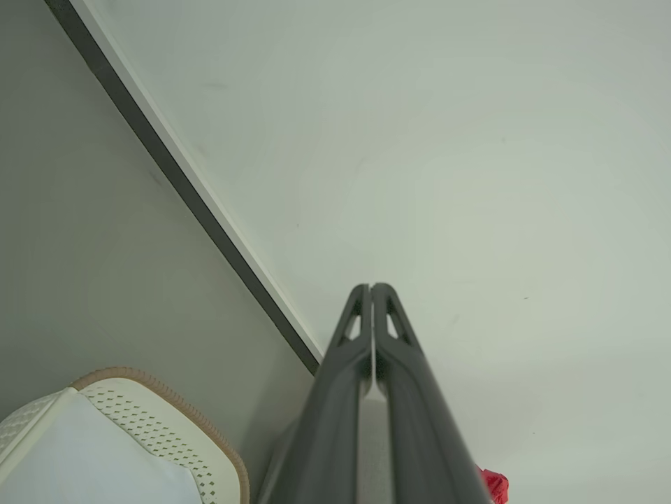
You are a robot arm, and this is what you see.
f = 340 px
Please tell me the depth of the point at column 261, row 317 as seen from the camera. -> Around 0.840 metres.
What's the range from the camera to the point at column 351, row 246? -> Looks like 0.711 metres.
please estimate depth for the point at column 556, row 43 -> The point at column 556, row 43 sits about 0.467 metres away.
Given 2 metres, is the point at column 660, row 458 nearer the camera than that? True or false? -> true
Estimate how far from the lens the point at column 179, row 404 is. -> Its depth is about 0.418 metres.
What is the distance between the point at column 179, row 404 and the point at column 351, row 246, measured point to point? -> About 0.417 metres apart.
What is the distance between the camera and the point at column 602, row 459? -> About 0.965 metres from the camera.
